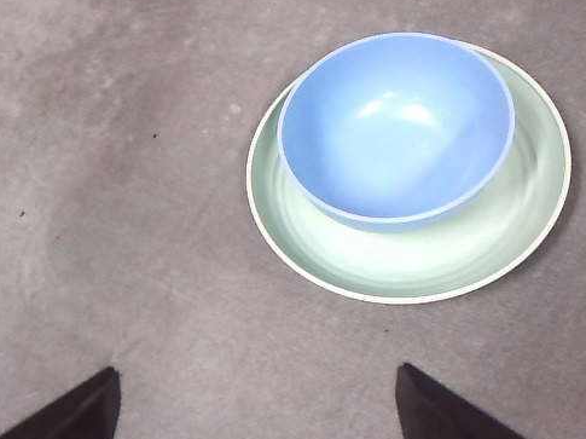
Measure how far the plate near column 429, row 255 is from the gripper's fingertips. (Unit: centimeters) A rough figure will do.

24 cm.

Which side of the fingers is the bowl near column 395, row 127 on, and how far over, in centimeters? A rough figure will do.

10 cm right.

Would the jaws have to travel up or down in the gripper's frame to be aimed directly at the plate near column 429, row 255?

Down.

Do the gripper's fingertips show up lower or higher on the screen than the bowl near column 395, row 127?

Lower.

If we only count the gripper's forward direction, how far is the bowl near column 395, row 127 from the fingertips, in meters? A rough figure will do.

0.29 m.

